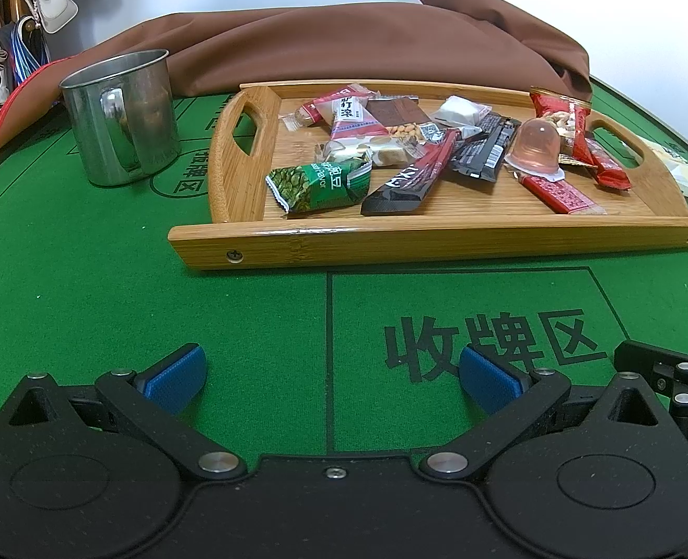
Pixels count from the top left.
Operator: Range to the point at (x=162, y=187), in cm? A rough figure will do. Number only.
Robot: 26
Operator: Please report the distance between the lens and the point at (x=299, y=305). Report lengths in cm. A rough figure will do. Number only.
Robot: 18
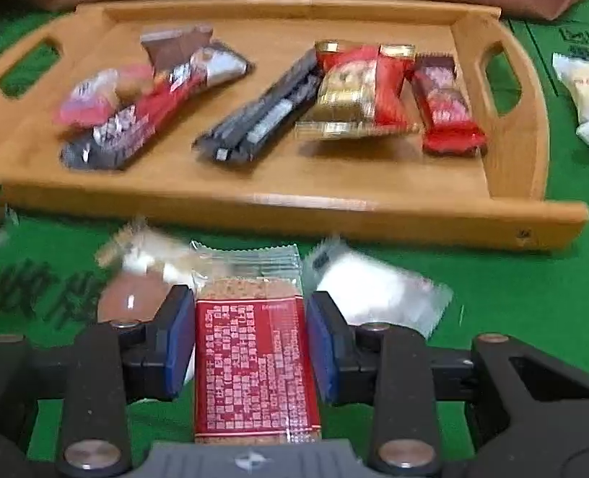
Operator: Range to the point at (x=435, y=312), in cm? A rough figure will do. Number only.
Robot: 21
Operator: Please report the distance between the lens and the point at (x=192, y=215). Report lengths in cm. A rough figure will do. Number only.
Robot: 25
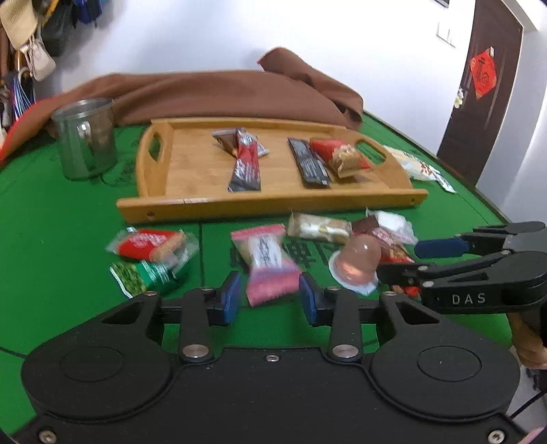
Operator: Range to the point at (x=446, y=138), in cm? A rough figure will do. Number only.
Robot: 128
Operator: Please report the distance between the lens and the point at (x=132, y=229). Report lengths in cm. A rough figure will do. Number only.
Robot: 21
